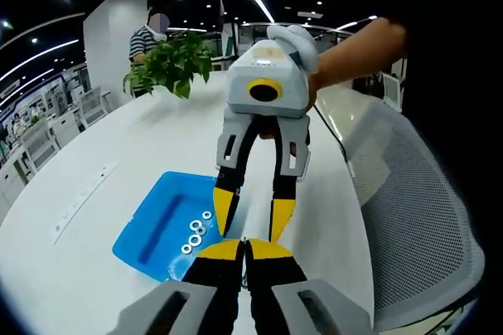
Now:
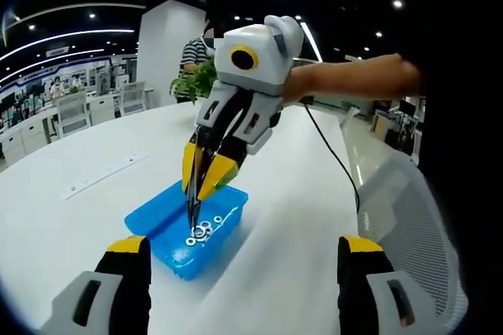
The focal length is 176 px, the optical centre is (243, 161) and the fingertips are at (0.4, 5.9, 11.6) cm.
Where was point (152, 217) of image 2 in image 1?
[140, 235]
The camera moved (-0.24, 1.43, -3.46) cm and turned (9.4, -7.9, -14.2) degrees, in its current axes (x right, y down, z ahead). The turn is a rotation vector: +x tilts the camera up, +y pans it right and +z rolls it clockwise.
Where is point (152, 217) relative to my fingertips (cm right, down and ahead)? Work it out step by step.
Same point in image 1: (140, 235)
Lens distortion: large, but it has little effect on this depth
With the camera's turn undone = (140, 235) rotated by (-9.4, 7.9, 14.2) degrees = (146, 239)
Shift in y = 239 − 217 = 22 px
Pixels from centre = 239 − 161 = 78 px
Depth = (focal length × move down − pixels from centre × move ahead) / shift = (176 × 1.43 − 78 × (-3.46)) / 22 = (251.68 − (-269.88)) / 22 = 521.56 / 22 = 23.7 cm
Right of the camera ≈ -14.1 cm
Down from the camera ≈ 8.8 cm
Offset = (right, down, depth) − fingertips = (-14.1, 8.8, 23.7) − (0.4, 5.9, 11.6) = (-14.5, 2.9, 12.1) cm
Between the fingers? no
